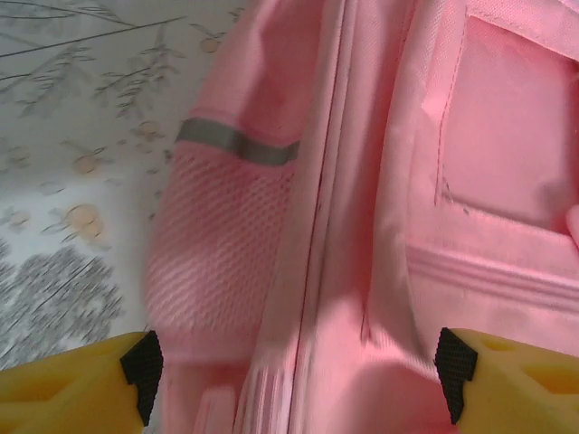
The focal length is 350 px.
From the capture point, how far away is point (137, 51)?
0.175 meters

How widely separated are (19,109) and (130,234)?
0.239 feet

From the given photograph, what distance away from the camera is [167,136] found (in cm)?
17.8

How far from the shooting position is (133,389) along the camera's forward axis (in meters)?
0.080

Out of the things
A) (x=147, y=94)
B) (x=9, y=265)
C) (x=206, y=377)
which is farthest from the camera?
(x=147, y=94)

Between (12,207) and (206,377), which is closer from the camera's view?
(206,377)

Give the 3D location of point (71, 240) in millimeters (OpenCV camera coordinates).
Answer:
(-102, 10, 160)

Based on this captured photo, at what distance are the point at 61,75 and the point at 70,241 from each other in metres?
0.078

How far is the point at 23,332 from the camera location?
0.152 meters

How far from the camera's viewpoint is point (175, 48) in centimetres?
18.1

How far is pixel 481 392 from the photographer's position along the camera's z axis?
0.073m

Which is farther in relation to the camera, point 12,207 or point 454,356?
point 12,207

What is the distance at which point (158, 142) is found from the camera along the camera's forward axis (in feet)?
0.577

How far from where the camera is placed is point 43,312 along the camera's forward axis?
15.5 cm

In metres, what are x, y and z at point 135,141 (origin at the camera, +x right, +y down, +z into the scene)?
(-0.077, -0.037, 0.172)

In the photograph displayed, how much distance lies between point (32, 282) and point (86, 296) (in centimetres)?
2.3
